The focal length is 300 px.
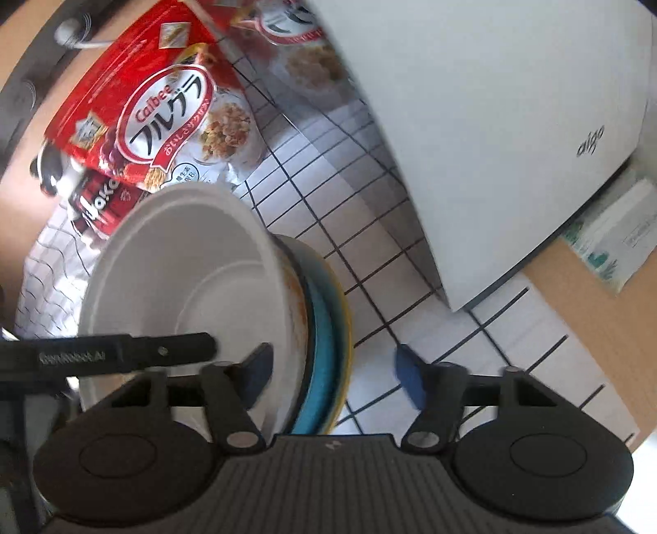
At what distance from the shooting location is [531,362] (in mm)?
140

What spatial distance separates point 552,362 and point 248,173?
36.6 cm

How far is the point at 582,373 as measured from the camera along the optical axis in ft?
0.398

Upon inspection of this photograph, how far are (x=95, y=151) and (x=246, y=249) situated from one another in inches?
11.27

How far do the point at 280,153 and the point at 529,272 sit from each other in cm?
30.6

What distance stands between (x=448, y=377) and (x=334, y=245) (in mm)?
173

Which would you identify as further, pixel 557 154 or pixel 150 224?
pixel 150 224

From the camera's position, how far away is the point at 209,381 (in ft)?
0.247

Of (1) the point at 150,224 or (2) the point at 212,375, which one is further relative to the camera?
(1) the point at 150,224

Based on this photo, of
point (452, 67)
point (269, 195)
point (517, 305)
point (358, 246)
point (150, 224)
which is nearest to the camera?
point (452, 67)

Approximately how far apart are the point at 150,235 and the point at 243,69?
0.995 feet

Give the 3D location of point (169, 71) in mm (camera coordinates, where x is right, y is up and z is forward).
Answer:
(-189, 236, 257)

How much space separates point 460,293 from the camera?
14.2cm

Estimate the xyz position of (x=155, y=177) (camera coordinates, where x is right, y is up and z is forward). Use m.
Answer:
(-0.210, 0.116, 0.304)

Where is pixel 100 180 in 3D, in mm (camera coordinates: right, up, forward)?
(-291, 118, 287)

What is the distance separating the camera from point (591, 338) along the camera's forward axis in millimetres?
126

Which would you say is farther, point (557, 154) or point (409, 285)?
point (409, 285)

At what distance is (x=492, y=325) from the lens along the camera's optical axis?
16.0 centimetres

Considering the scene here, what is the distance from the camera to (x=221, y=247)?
150 mm

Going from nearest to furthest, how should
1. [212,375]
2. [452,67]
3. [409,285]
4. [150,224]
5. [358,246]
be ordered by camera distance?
[452,67] < [212,375] < [150,224] < [409,285] < [358,246]

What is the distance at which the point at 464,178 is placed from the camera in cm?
8.6

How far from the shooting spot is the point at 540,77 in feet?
0.209

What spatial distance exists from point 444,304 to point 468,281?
4.6cm
